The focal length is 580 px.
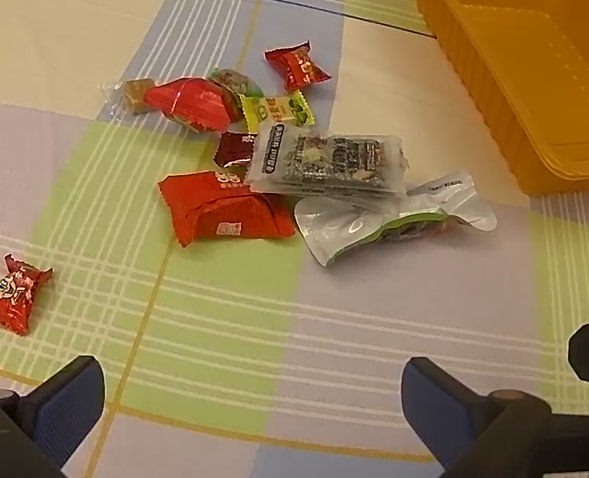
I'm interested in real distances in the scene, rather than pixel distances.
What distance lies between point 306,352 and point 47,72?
0.264m

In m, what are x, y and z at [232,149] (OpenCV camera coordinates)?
(-0.036, -0.053, 0.339)

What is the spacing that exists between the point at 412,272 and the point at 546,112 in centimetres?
21.0

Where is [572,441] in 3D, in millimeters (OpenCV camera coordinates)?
(49, 35, 89)

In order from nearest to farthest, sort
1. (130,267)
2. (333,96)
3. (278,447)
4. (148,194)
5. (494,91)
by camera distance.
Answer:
1. (278,447)
2. (130,267)
3. (148,194)
4. (494,91)
5. (333,96)

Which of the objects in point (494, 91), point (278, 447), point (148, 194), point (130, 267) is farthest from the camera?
point (494, 91)

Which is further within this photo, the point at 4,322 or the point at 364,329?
the point at 364,329

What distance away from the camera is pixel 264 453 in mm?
256

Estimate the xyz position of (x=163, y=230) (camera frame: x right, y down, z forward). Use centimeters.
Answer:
(-7.3, -0.5, 31.4)

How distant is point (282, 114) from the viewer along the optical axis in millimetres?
362

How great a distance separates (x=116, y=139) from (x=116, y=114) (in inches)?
0.88

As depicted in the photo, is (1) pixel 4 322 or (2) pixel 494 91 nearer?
(1) pixel 4 322

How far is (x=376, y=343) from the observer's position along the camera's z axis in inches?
11.70

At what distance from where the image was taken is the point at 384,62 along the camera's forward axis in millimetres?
429

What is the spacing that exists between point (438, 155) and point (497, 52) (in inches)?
5.99

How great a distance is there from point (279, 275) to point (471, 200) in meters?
0.123

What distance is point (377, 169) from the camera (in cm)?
30.8

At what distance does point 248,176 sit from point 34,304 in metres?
0.133

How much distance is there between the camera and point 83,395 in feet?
0.398

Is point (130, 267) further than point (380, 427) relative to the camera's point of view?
Yes

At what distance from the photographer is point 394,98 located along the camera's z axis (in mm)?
407

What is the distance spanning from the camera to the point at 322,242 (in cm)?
32.0

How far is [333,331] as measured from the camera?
297 millimetres
